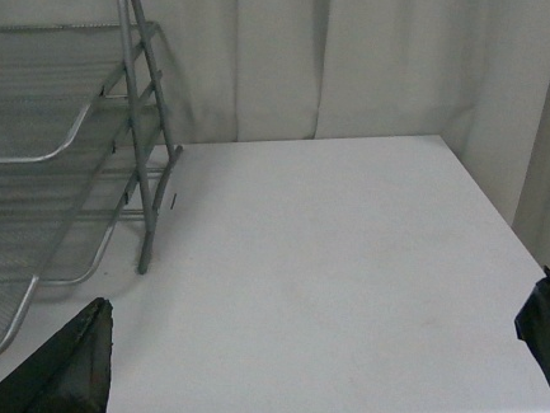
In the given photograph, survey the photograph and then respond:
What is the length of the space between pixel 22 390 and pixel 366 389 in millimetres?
354

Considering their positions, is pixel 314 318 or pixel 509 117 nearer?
pixel 314 318

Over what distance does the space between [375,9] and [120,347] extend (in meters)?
0.492

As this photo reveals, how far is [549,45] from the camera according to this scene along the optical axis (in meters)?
0.619

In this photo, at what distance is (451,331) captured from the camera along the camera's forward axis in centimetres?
44.2

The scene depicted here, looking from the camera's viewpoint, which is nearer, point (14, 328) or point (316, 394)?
point (14, 328)

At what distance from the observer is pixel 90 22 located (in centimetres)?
61.9

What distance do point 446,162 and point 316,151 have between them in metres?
0.177

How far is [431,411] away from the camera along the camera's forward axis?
376mm

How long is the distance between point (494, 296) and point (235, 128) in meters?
0.410

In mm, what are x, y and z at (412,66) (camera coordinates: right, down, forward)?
(184, -188, 679)

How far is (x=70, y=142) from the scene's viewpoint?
0.370 m

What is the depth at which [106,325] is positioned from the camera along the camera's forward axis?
9.7 cm

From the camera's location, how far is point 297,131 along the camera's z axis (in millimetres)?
733

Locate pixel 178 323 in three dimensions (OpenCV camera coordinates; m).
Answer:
(-0.086, 0.103, 0.449)

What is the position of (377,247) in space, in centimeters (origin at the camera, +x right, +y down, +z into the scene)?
(10.8, 4.2, 53.9)

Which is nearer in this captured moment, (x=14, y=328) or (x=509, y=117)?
(x=14, y=328)

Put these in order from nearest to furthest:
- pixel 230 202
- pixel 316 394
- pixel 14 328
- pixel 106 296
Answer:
pixel 14 328
pixel 316 394
pixel 106 296
pixel 230 202

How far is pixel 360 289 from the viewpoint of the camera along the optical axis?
1.597ft

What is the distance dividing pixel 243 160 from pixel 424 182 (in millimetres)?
242

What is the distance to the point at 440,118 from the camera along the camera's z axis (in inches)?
28.95

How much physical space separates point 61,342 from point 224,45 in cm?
61.6

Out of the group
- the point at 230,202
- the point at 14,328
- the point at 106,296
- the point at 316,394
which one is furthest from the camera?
the point at 230,202
